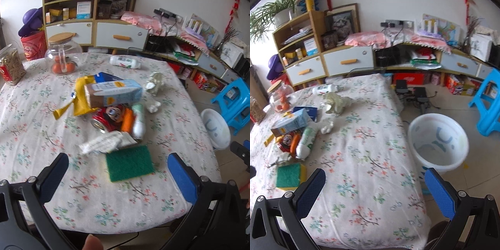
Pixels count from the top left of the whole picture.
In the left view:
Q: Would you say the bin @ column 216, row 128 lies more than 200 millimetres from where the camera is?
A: Yes
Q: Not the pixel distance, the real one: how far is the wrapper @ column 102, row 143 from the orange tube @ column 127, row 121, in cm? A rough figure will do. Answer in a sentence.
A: A string stretched from the wrapper @ column 102, row 143 to the orange tube @ column 127, row 121 would measure 8 centimetres.
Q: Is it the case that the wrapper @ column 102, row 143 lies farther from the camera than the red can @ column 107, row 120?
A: No
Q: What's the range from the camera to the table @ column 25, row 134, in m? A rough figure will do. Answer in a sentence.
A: The table @ column 25, row 134 lies at roughly 0.21 metres from the camera.
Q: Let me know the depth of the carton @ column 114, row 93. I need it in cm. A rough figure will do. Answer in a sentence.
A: The carton @ column 114, row 93 appears at a camera distance of 23 centimetres.
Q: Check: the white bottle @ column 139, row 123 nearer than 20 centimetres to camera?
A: No
